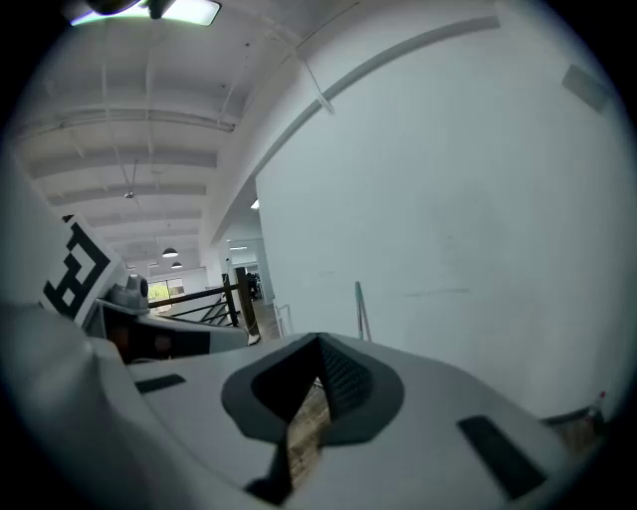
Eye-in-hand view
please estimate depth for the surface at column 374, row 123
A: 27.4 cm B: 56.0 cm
B
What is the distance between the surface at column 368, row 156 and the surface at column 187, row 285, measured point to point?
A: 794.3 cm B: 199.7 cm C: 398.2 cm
A
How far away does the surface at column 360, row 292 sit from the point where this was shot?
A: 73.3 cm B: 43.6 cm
A
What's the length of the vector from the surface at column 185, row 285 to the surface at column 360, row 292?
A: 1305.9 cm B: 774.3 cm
B
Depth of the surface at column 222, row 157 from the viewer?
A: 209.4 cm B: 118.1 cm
A
